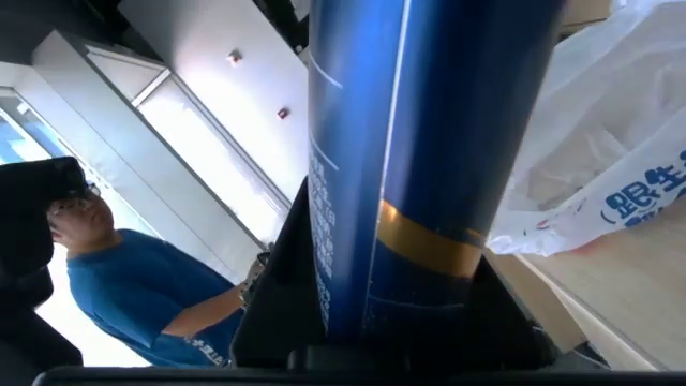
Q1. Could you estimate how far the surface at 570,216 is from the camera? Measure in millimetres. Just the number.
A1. 276

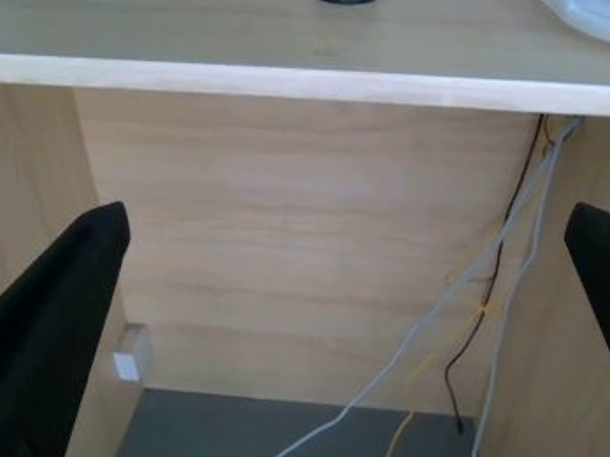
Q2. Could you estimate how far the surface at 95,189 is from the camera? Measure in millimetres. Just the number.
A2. 931

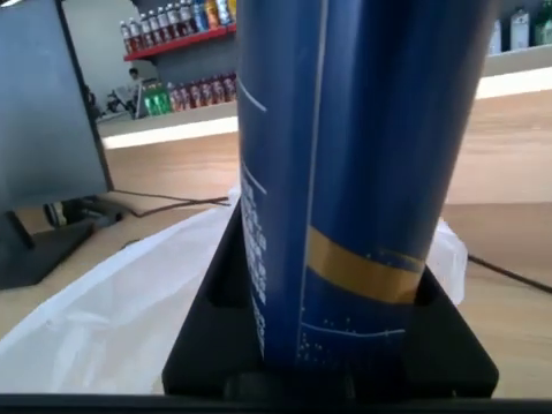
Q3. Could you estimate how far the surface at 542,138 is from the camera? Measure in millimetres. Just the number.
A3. 371

